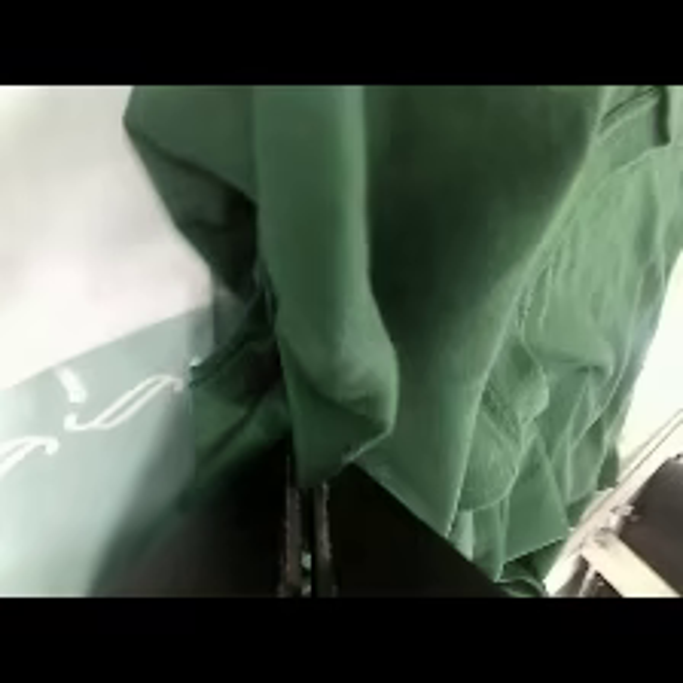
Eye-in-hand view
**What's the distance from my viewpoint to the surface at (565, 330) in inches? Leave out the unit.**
13.6

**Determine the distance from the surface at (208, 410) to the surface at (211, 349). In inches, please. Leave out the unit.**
0.7

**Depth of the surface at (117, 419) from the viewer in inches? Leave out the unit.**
7.4

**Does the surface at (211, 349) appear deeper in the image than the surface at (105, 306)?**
yes

